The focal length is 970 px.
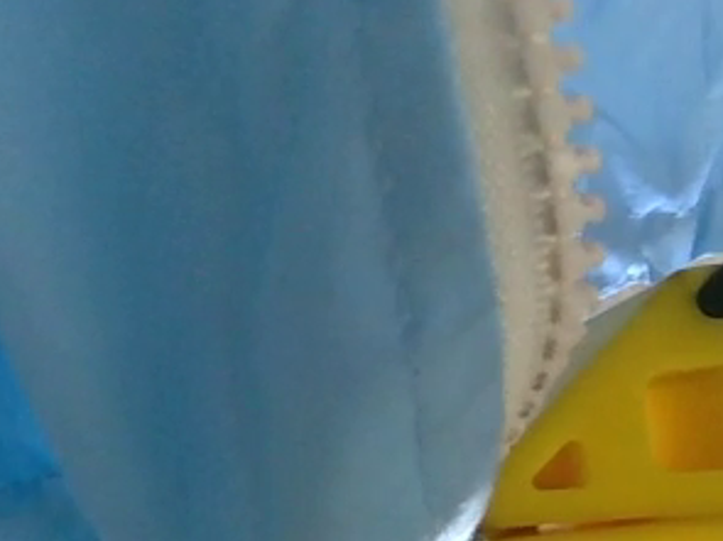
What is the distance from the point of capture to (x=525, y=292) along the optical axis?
3.51 inches

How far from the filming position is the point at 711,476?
0.321 ft

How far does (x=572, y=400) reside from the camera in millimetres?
103

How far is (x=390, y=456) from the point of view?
8.5cm

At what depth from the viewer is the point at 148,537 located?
9.5 centimetres

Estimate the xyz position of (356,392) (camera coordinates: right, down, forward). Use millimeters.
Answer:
(-1, 11, 84)

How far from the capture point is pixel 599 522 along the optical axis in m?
0.100

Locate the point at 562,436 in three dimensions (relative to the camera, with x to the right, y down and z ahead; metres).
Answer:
(0.021, 0.018, 0.102)

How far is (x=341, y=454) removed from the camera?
0.276 feet

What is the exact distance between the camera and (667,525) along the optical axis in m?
0.098

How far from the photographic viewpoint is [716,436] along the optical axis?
10.1 centimetres

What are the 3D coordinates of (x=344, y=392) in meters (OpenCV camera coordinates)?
(-0.002, 0.011, 0.084)
